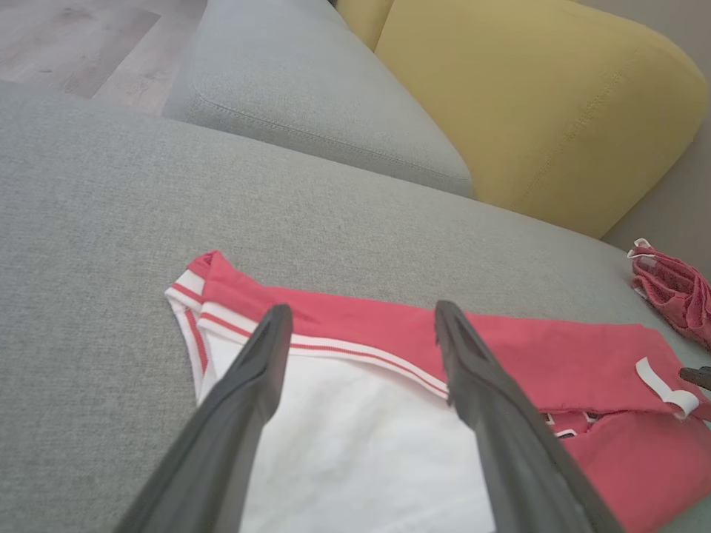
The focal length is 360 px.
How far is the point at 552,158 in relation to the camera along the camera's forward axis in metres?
0.658

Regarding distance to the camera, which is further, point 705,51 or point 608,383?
point 705,51

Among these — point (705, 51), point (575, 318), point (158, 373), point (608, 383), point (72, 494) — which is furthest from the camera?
point (705, 51)

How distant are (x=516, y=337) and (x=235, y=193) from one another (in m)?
0.243

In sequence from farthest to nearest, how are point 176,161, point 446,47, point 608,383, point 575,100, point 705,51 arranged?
point 446,47, point 705,51, point 575,100, point 176,161, point 608,383

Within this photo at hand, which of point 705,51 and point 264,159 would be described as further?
point 705,51

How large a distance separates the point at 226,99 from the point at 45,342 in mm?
476

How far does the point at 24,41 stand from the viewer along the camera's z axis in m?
1.164

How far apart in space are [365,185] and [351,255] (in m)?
0.144

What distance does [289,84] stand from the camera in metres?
0.619

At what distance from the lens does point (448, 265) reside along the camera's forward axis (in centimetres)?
32.5

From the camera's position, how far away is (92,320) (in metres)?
0.175

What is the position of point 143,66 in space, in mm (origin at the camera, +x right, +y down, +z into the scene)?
(-782, -738, 1346)

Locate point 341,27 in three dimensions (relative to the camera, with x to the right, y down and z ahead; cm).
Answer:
(-5.3, -89.3, 136.7)

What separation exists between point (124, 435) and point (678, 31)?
1.136 m

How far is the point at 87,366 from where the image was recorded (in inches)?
6.28

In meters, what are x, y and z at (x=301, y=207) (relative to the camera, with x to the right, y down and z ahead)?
(-0.046, -0.050, 0.310)

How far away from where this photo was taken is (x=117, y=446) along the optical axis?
0.143 m

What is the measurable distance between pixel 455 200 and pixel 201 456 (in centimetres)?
45.5

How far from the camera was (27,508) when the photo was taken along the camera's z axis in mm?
120

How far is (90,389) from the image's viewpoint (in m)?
0.154

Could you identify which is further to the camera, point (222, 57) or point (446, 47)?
point (446, 47)

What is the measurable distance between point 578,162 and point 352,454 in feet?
2.265
